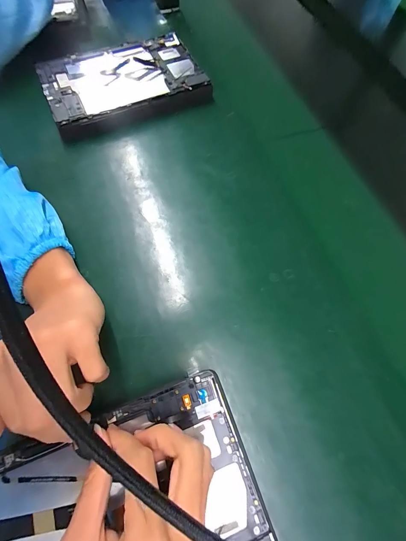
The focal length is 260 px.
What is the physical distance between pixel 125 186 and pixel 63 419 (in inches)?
13.07

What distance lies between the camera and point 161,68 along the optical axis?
42.1 cm

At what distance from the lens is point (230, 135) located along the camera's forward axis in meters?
0.401

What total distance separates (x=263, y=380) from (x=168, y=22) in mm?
673

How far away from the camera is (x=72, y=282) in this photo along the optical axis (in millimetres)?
251

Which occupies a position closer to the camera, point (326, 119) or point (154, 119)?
point (154, 119)

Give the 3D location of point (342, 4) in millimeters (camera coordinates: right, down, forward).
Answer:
(615, -1176, 1138)

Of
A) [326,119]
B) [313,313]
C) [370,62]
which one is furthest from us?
[326,119]

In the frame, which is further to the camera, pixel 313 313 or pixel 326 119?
pixel 326 119

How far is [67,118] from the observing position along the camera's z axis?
1.208ft

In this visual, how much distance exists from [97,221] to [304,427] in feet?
1.085

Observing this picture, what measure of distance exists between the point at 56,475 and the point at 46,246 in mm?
203

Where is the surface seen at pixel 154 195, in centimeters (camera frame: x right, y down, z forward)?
(-6.7, -10.4, 35.8)

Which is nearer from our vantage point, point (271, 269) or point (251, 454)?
point (251, 454)

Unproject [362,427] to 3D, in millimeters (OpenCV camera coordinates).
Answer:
(159, 156, 257)

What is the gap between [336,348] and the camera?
0.282m

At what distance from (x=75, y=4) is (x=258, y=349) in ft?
2.368

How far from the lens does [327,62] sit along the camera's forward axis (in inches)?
44.42

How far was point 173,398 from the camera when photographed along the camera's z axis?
23.7cm

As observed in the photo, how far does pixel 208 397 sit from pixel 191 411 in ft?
0.063

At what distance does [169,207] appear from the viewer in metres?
0.347

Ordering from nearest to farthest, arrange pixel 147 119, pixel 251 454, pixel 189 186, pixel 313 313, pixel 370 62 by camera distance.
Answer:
1. pixel 251 454
2. pixel 313 313
3. pixel 189 186
4. pixel 147 119
5. pixel 370 62

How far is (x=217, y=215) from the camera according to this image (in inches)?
13.60
